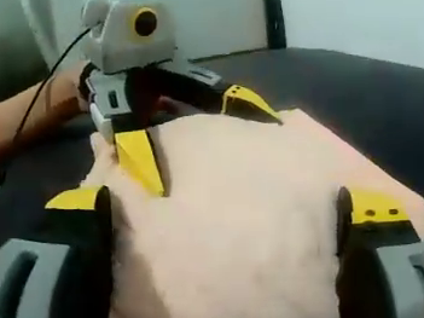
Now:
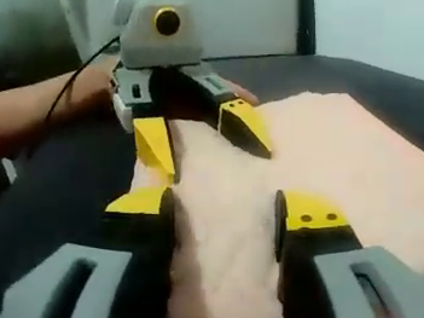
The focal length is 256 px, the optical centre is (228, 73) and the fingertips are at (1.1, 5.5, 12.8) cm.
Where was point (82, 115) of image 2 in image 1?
[53, 128]
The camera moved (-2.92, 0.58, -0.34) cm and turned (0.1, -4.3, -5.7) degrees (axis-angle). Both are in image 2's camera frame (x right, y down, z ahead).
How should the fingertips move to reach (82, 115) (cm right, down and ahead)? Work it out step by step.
Same point in image 1: (53, 128)
Lens distortion: too large to triangulate
Estimated depth ≈ 28.8 cm
Right of the camera ≈ -18.8 cm
Down from the camera ≈ 5.4 cm
From the fingertips = (right, down, depth) − fingertips = (-18.8, 5.4, 28.8) − (1.1, 5.5, 12.8) = (-19.9, -0.1, 16.0) cm
Would closing now pinch that exact spot? no
